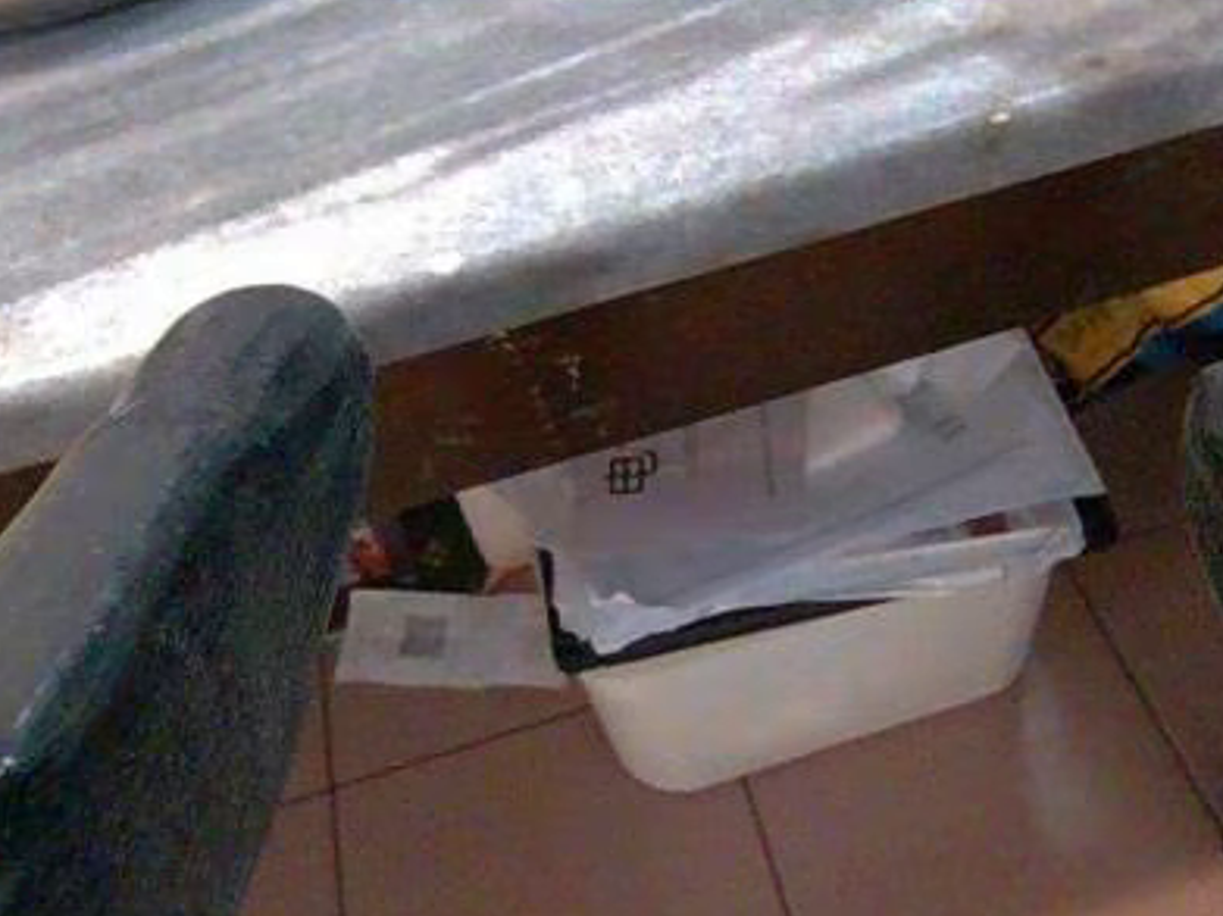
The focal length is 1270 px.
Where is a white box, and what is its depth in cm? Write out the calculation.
Position in the image: (695, 717)
Opposite edges: (611, 737), (1033, 629)
Size in pixels = sqrt((1033 - 611)^2 + (737 - 629)^2) = 436 px
Actual size ≈ 27.1 cm
Depth = focal length * actual size / size in pixels = 1270 * 27.1 / 436 = 78.9 cm
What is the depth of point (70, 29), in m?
0.264
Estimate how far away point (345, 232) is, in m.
0.207
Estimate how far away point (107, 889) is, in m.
0.061
